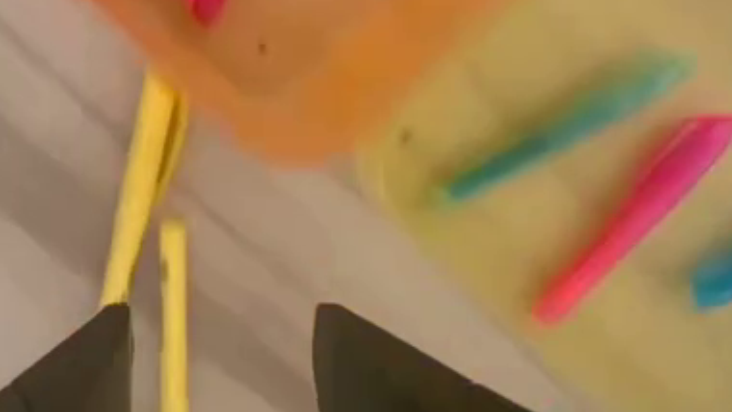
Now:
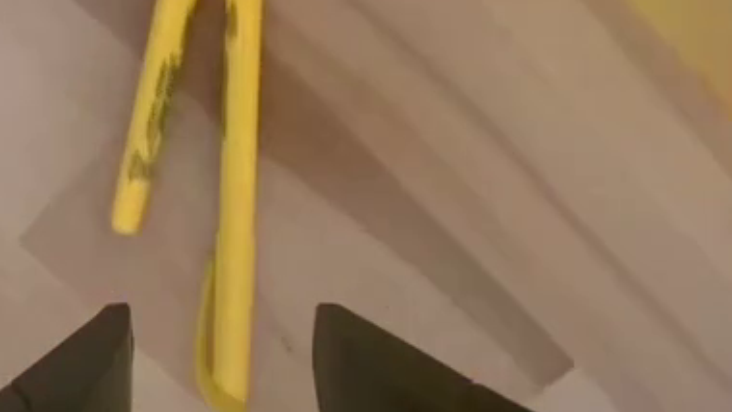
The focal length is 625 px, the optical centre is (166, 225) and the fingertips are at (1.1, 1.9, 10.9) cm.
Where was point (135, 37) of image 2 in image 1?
[93, 276]
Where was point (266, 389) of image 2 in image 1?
out of view
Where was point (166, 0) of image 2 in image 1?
[116, 256]
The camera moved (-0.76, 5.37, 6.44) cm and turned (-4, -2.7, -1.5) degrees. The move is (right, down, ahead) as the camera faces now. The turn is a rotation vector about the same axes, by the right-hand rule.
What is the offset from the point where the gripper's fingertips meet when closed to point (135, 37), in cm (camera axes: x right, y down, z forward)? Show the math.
Same point in image 1: (93, 276)
Lens distortion: small
Corrected for the turn = (93, 276) rotated by (4, 2.7, 1.5) degrees = (122, 231)
Disparity in y = 231 - 37 = 194 px
Pixels from centre = 231 - 225 = 6 px
Depth = (focal length * move down - pixels from centre * move ahead) / disparity = (625 * 5.37 - 6 * 6.44) / 194 = (3356.25 - 38.64) / 194 = 3317.61 / 194 = 17.1 cm
Right of the camera = (x - centre x) * depth / focal length = (135 - 166) * 17.1 / 625 = -0.8 cm
Down from the camera = (y - centre y) * depth / focal length = (37 - 225) * 17.1 / 625 = -5.1 cm
Offset = (right, down, depth) - fingertips = (-0.8, -5.1, 17.1) - (1.1, 1.9, 10.9) = (-1.9, -7.0, 6.2) cm
Between the fingers? no
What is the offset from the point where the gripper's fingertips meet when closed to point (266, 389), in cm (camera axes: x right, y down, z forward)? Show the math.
Same point in image 1: out of view, so can't triangulate
Depth ≈ 20.4 cm
Right of the camera = (x - centre x) * depth / focal length = (266 - 166) * 20.4 / 625 = 3.3 cm
Down from the camera = (y - centre y) * depth / focal length = (389 - 225) * 20.4 / 625 = 5.4 cm
Offset = (right, down, depth) - fingertips = (3.3, 5.4, 20.4) - (1.1, 1.9, 10.9) = (2.2, 3.5, 9.5) cm
Between the fingers? no
